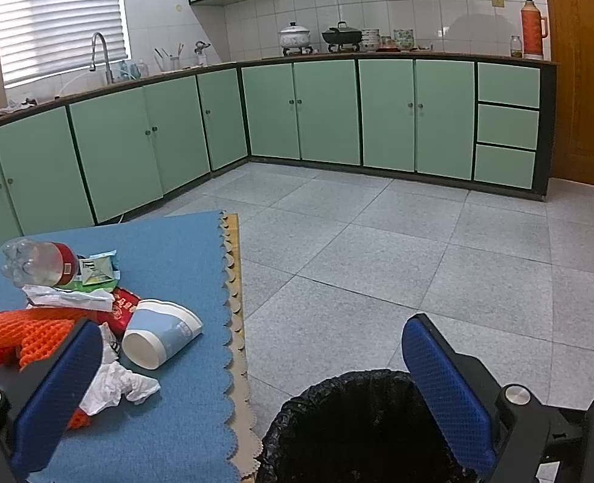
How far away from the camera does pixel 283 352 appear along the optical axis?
3.541 ft

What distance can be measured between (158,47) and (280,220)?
5.845 ft

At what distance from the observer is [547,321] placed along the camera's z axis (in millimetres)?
1042

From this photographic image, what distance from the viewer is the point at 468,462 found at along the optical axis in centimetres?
7.6

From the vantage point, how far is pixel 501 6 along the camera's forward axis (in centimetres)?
181.3

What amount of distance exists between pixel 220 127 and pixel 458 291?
194.7 centimetres

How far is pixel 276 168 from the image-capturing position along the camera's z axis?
8.689 ft

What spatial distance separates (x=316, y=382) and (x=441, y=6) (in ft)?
7.978

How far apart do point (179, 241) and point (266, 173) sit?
1.997 m

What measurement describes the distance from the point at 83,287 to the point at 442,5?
2642 mm

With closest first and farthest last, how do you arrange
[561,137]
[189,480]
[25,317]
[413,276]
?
[189,480] → [25,317] → [413,276] → [561,137]

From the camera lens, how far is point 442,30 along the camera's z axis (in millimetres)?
2117

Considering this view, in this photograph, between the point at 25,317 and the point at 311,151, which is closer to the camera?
the point at 25,317

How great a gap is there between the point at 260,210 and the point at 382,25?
164.7cm

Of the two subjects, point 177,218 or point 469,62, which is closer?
point 177,218

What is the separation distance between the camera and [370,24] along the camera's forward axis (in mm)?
2361

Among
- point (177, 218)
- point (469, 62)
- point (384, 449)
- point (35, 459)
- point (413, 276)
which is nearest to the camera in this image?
point (35, 459)

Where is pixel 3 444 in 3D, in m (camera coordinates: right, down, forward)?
(-0.061, 0.047, 0.053)

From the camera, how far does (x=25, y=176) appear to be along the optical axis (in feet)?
4.669

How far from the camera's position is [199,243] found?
2.042 ft

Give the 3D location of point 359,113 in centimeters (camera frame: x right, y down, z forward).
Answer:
(40.8, -78.9, 221.1)

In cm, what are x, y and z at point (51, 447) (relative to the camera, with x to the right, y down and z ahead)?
(-6.0, 5.5, 6.9)
